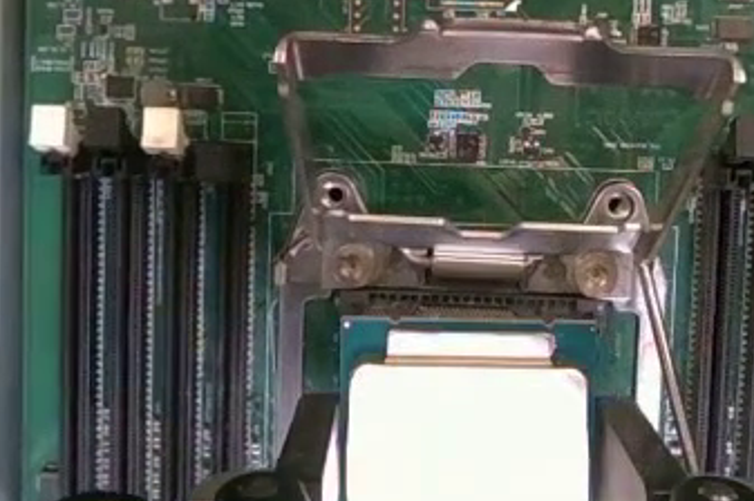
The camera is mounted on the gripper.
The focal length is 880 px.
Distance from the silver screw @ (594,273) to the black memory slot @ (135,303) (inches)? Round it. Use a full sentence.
The straight-line distance between the black memory slot @ (135,303) and the silver screw @ (594,273) is 4 in.
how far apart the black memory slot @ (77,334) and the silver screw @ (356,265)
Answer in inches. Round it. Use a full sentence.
The actual distance between the black memory slot @ (77,334) and the silver screw @ (356,265) is close to 2 in.
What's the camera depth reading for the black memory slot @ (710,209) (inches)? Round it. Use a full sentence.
From the look of it, the black memory slot @ (710,209) is 7 in from the camera.
